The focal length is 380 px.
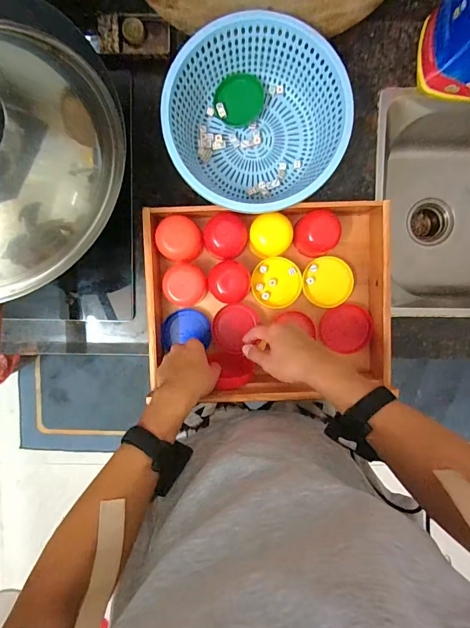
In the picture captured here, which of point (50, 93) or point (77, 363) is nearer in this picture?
point (50, 93)

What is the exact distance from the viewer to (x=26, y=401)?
59.93 inches

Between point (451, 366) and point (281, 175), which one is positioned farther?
point (451, 366)

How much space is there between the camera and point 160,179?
680 mm

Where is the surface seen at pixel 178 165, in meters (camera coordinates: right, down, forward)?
(-0.086, -0.223, 0.569)

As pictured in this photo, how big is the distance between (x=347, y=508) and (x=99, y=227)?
0.416 m

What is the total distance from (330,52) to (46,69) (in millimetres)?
393

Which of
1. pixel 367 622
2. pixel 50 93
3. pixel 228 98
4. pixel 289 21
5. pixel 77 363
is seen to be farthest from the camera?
pixel 77 363

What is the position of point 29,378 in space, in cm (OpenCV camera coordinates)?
(-82.1, 25.6, 150.1)

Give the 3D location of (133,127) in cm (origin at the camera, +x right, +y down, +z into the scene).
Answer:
(-17.4, -31.9, 64.9)

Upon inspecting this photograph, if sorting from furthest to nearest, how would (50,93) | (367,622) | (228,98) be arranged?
1. (228,98)
2. (50,93)
3. (367,622)

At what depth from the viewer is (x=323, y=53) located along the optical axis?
56.1 cm

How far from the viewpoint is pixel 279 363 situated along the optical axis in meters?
0.529

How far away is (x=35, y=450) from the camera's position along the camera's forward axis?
157.4 cm

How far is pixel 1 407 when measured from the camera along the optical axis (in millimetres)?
1503

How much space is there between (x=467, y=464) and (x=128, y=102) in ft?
2.303

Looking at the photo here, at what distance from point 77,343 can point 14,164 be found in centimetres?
35.1

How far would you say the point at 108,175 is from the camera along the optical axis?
0.502m

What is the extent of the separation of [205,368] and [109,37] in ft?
1.861

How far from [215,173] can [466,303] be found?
2.034 ft

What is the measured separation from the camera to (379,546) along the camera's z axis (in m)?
0.254

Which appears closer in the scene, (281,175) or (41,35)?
(41,35)

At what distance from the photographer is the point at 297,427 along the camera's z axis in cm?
53.9
